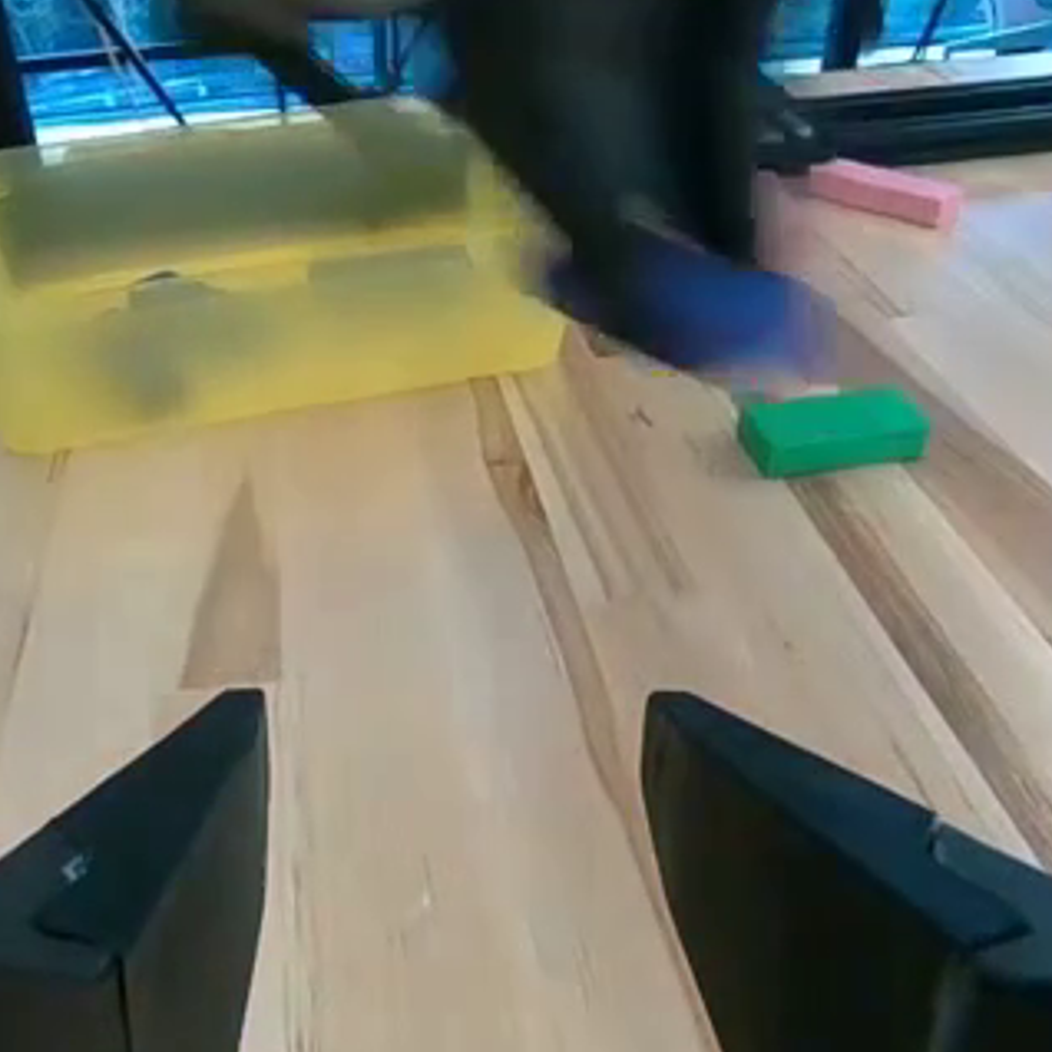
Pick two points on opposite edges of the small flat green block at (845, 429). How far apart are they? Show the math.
True size ~ 6.4 cm
Edges: (743, 445), (923, 418)
Size in pixels = sqrt((923 - 743)**2 + (445 - 418)**2) = 182 px
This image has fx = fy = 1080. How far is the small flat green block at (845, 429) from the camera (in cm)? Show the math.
Depth = focal length * true size / size in pixels = 1080 * 6.4 / 182 = 38.0 cm
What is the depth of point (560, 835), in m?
0.27
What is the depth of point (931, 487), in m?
0.37
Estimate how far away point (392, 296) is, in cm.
42.0
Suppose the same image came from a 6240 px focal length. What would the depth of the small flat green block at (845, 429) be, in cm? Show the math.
Depth = focal length * true size / size in pixels = 6240 * 6.4 / 182 = 219.4 cm
